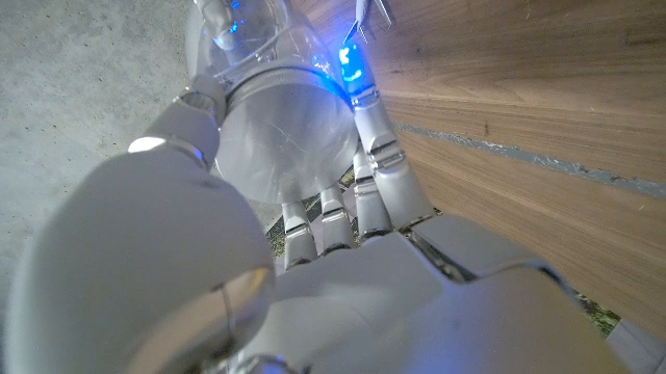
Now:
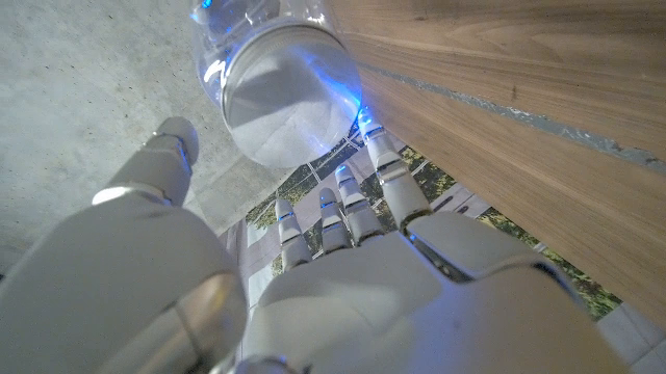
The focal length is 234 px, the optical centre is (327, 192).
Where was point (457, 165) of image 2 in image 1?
[442, 197]
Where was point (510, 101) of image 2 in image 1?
[484, 136]
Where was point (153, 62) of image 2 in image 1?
[140, 119]
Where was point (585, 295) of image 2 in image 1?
[585, 315]
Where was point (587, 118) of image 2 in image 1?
[553, 146]
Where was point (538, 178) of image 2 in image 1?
[519, 202]
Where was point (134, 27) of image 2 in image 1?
[123, 88]
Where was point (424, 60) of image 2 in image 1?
[402, 106]
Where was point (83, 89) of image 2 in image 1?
[64, 148]
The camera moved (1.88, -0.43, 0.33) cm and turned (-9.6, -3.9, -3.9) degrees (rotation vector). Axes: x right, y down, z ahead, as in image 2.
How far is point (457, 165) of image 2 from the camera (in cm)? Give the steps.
Match in image 1: (442, 197)
Lens distortion: small
Without the rotation = (442, 197) rotated by (9.6, 3.9, 3.9) degrees = (464, 166)
Shift in x = 464 − 457 = 7 px, too small to triangulate
Depth ≈ 55.4 cm
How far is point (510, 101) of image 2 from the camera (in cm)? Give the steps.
Match in image 1: (484, 136)
Lens distortion: small, but non-square pixels can throw off triangulation
Depth ≈ 31.4 cm
